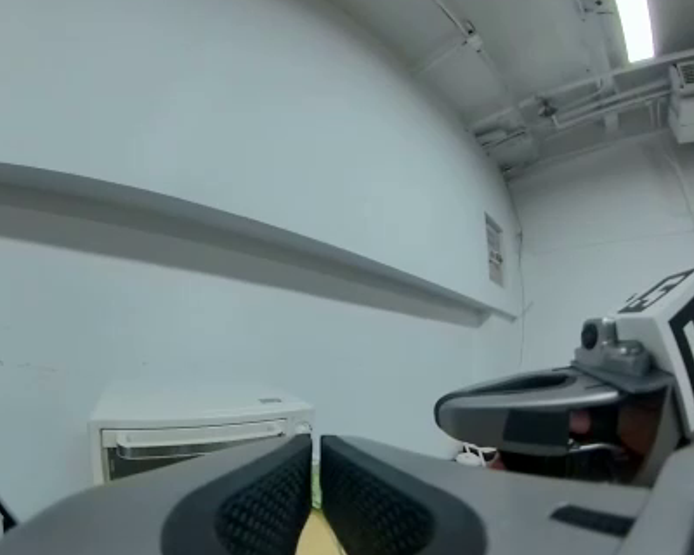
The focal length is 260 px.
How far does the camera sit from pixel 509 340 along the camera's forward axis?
240.9 centimetres

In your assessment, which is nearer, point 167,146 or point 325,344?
point 167,146

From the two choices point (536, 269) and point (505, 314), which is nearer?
point (505, 314)

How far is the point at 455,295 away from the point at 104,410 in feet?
5.755

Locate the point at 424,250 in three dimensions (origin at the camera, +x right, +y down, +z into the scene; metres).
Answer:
(0.410, -0.145, 1.386)

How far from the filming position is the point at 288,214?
86.1 cm

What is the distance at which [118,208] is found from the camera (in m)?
0.635

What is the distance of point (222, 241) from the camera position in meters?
0.857

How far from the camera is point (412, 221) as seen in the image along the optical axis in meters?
1.354

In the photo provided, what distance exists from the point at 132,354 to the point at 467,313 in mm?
2124

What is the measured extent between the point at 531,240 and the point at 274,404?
10.406 feet

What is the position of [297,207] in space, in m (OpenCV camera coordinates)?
(-0.168, -0.247, 0.890)

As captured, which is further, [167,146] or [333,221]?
[333,221]

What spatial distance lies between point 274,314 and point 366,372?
0.554 meters

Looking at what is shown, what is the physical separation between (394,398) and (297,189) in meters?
1.135

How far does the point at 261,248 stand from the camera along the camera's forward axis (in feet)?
3.116

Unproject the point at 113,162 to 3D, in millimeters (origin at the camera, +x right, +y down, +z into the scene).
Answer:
(-606, -329, 517)

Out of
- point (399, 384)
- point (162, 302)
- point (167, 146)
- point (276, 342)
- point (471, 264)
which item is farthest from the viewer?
point (471, 264)

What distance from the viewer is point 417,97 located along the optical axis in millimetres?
1737

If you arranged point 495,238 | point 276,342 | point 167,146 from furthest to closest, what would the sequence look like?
point 495,238, point 276,342, point 167,146

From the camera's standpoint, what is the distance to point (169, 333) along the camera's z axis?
2.251 ft

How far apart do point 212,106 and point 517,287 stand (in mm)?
2950

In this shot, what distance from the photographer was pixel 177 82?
0.657m
